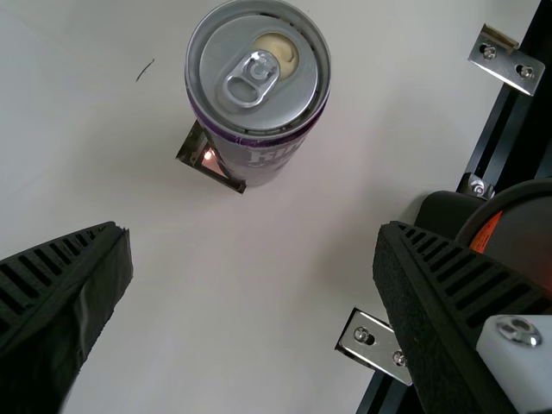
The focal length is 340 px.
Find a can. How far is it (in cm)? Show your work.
Pixel: (257, 69)
Edges: (196, 116), (328, 53)
Span in the image = √((328 - 196)² + (116 - 53)²) = 146 px
Actual span ≈ 5.7 cm
Depth = focal length · actual span / span in the image = 340 · 5.7 / 146 = 13.3 cm
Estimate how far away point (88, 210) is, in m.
0.260
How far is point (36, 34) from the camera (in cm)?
26.2
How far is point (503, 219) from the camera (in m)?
0.208
